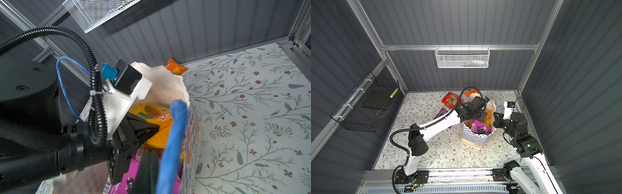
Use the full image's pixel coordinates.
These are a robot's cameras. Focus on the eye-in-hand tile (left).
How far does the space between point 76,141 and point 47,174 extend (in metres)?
0.037

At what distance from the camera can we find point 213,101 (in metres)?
0.412

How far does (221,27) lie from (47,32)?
0.588 metres

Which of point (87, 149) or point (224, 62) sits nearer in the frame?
point (87, 149)

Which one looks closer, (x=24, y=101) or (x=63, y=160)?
(x=24, y=101)

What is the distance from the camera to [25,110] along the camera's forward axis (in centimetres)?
7.6

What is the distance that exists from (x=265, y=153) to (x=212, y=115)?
14.7cm

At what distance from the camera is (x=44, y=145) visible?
9.7 centimetres

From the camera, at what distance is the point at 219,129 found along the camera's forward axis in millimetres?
353

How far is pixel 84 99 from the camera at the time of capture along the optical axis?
0.875 meters

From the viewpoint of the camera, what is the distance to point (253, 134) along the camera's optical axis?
0.309m

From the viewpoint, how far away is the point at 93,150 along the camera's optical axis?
0.136 m

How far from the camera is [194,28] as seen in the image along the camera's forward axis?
0.491 meters

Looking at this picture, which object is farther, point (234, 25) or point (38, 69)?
point (234, 25)

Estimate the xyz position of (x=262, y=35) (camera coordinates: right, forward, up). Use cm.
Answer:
(48.4, 46.5, 23.5)

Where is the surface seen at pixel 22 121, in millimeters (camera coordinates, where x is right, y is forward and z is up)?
(-91, 77, -18)

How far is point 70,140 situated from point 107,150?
0.150 ft
